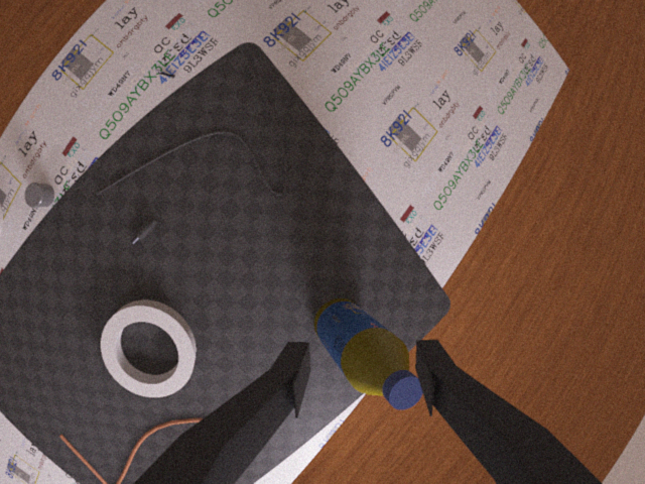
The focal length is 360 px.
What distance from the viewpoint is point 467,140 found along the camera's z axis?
0.443 metres

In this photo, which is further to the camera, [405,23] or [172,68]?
[405,23]

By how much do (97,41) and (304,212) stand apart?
330 millimetres

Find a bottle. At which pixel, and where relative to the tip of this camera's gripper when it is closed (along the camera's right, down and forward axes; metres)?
(367, 353), offset (0.018, 0.039, 0.125)

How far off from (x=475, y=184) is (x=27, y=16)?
174.0cm

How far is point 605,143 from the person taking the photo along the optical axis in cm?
171.0

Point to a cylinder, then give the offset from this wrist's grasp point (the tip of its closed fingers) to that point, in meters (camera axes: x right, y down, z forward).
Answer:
(39,195), offset (-0.322, -0.103, 0.133)

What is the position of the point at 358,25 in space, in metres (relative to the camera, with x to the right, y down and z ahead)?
(0.040, -0.272, 0.389)

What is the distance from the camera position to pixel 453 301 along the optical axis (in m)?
1.500

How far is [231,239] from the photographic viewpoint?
15.07 inches

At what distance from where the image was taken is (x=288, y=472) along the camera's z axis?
431 mm

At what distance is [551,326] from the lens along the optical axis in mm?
1711

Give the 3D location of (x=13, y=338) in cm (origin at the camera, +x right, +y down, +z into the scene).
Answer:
(-39.6, 12.0, 32.1)

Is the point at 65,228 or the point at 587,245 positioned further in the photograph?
the point at 587,245

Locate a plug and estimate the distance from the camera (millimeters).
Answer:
[144, 230], 347 millimeters

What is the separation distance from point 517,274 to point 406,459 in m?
1.106

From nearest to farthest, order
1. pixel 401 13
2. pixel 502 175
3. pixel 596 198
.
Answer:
pixel 401 13 < pixel 502 175 < pixel 596 198

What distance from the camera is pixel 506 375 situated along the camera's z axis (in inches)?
65.15

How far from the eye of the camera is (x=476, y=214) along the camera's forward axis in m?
0.459

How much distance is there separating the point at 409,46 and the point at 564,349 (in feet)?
7.090
